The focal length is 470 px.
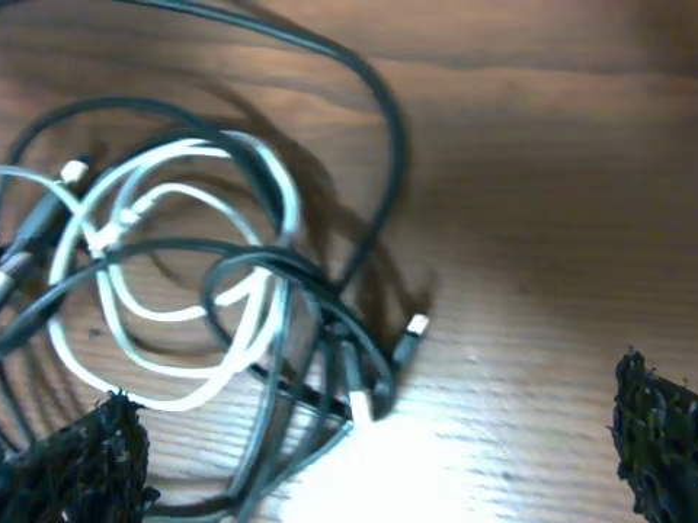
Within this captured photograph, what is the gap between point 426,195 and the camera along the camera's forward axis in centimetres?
16.7

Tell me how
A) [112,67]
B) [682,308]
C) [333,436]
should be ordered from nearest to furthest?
[682,308], [333,436], [112,67]

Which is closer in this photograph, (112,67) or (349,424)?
(349,424)

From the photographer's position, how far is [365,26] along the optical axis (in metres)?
0.174

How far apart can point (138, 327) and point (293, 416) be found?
0.244 feet

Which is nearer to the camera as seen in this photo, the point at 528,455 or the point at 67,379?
the point at 528,455

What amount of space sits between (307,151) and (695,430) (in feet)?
0.476

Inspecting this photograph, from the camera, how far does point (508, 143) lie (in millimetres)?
160

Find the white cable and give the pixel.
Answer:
[186,148]

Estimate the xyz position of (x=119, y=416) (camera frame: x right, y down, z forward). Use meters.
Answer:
(-0.044, 0.030, 0.091)

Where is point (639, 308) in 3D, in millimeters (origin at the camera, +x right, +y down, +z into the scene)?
(94, 15, 149)

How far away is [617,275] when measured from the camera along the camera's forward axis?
151mm

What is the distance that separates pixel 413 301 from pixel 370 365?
2.7 cm

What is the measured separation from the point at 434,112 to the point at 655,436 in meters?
0.125

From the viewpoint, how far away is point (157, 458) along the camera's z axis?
0.627 feet

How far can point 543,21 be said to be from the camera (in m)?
0.159

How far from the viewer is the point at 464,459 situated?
161mm

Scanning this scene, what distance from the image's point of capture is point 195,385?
0.188m
